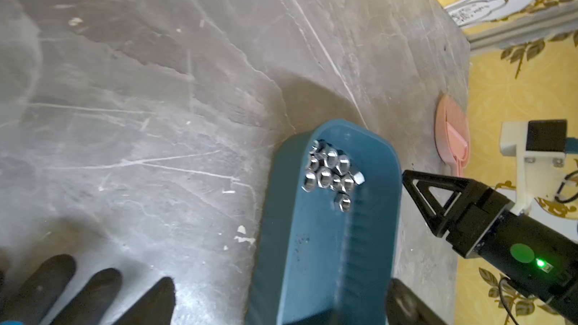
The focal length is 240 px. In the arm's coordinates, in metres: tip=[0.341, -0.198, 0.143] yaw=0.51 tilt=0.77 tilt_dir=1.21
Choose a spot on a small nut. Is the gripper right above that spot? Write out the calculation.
Small nut: at (342, 201)
Going straight down, the gripper lands at: (180, 217)
Error right in the picture ≈ 0.209 m
Error up in the picture ≈ -0.009 m, after correcting for the viewing angle (in raw pixels, the point is above the landing spot)
Picture right, in the arm's axes = (cos(yaw), sin(yaw)) = (cos(0.51), sin(0.51)) = (0.873, 0.488)
Picture up, in the arm's axes = (-sin(yaw), cos(yaw)) = (-0.488, 0.873)
Move = error right * picture right + error up * picture up = 0.209 * (0.873, 0.488) + (-0.009) * (-0.488, 0.873) = (0.187, 0.094) m
Goal = tip + move = (0.341, -0.198) + (0.187, 0.094) = (0.528, -0.104) m
Length of the move = sqrt(0.187^2 + 0.094^2) = 0.209 m
Lined up (within 0.02 m)? 0.209 >= 0.02, so no
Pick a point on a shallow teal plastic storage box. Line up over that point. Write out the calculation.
Shallow teal plastic storage box: at (316, 318)
Going straight down, the gripper lands at: (180, 217)
Error right in the picture ≈ 0.157 m
Error up in the picture ≈ -0.137 m
Picture right, in the arm's axes = (cos(yaw), sin(yaw)) = (cos(0.51), sin(0.51)) = (0.873, 0.488)
Picture up, in the arm's axes = (-sin(yaw), cos(yaw)) = (-0.488, 0.873)
Move = error right * picture right + error up * picture up = 0.157 * (0.873, 0.488) + (-0.137) * (-0.488, 0.873) = (0.204, -0.043) m
Goal = tip + move = (0.341, -0.198) + (0.204, -0.043) = (0.545, -0.241) m
Length of the move = sqrt(0.204^2 + (-0.043)^2) = 0.208 m
Lined up before the move (within 0.02 m)? 0.208 >= 0.02, so no
